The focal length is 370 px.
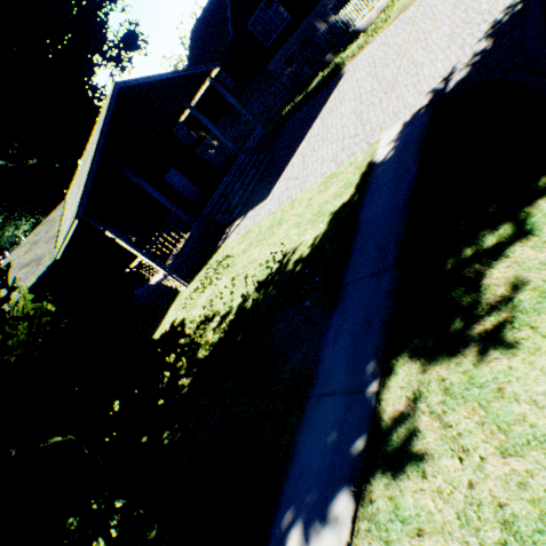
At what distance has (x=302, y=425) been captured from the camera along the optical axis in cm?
454

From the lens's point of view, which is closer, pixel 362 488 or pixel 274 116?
pixel 362 488

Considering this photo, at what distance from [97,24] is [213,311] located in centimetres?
3576

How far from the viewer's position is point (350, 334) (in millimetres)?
4861

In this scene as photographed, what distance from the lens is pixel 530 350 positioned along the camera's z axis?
2990 millimetres

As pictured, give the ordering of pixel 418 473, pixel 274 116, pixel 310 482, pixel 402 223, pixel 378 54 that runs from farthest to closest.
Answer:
1. pixel 274 116
2. pixel 378 54
3. pixel 402 223
4. pixel 310 482
5. pixel 418 473

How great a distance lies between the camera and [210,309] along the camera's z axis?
10210 millimetres

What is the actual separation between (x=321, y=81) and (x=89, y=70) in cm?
2464

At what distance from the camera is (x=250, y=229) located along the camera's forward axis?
1239 cm

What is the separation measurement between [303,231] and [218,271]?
4.58m

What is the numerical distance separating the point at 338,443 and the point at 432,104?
651 centimetres

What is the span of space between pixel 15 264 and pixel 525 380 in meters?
20.7

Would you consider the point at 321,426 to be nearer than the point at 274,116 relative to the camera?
Yes

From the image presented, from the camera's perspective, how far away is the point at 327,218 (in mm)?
7970

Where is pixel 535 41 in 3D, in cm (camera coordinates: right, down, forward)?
(425, -376, 578)

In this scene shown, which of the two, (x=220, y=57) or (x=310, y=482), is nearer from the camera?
(x=310, y=482)

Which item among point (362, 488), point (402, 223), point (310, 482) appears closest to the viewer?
point (362, 488)

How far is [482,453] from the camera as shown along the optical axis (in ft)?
9.28

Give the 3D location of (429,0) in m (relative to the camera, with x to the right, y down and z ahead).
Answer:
(5.45, -9.49, 12.36)

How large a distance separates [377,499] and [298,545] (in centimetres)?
99

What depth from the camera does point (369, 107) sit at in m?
10.4

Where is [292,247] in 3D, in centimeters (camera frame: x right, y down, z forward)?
(45, -60, 852)

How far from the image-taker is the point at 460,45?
7.89 metres
